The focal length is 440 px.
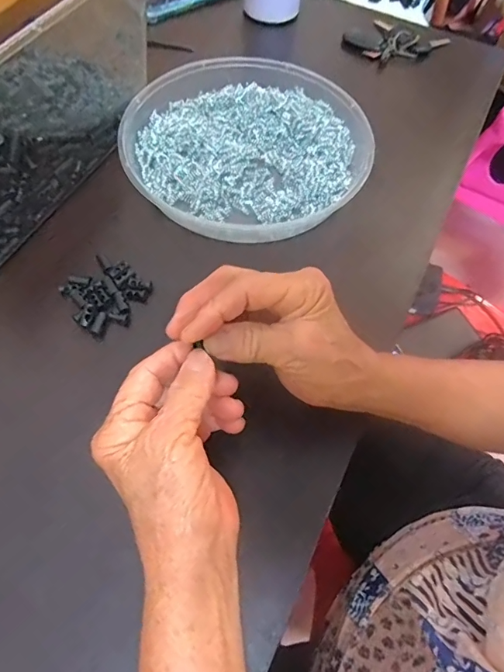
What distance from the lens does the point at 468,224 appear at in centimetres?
133.3

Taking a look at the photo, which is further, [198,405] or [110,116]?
[110,116]

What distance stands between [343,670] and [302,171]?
0.42 m

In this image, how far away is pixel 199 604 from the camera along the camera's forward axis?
20.2 centimetres

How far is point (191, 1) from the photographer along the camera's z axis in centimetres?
57.5

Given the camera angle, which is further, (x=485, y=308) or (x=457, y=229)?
(x=457, y=229)

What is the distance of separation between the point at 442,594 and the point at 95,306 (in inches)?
13.00

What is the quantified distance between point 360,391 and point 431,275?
1.621 ft

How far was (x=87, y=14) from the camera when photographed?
510 millimetres

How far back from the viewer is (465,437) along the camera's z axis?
30.8 cm

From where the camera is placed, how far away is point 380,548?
40.0cm

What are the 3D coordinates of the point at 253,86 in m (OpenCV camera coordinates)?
(0.001, -0.267, 0.467)

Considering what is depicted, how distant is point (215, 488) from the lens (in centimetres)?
22.5

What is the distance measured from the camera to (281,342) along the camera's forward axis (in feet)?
0.80

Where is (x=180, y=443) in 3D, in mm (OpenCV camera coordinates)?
(-35, 53, 214)

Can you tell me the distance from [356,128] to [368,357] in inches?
11.25

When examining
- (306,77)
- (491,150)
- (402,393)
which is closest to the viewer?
(402,393)

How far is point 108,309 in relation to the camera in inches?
13.81

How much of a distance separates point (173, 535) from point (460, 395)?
20.1 centimetres

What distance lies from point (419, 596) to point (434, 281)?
504mm

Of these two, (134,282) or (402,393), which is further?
(134,282)

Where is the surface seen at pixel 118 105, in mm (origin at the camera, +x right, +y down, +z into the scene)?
(-136, -235, 444)

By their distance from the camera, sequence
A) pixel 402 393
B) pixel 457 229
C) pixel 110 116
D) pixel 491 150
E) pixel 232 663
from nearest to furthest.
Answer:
pixel 232 663, pixel 402 393, pixel 110 116, pixel 491 150, pixel 457 229
